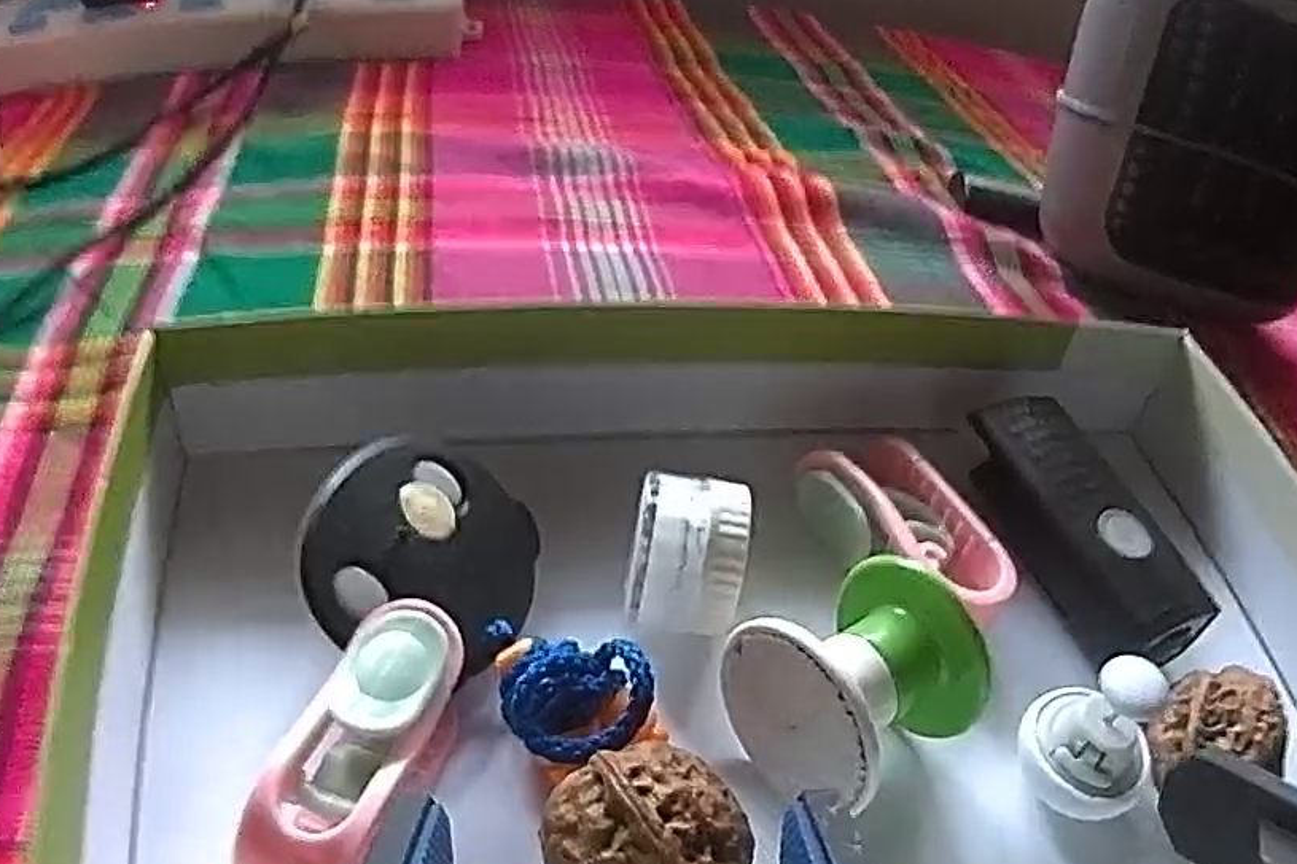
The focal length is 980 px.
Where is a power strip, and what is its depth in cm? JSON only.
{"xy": [379, 8], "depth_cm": 34.0}
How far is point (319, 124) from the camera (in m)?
0.306
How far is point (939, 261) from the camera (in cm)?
29.2
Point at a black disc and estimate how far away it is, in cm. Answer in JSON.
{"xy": [476, 540], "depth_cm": 16.3}
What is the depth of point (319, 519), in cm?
15.3
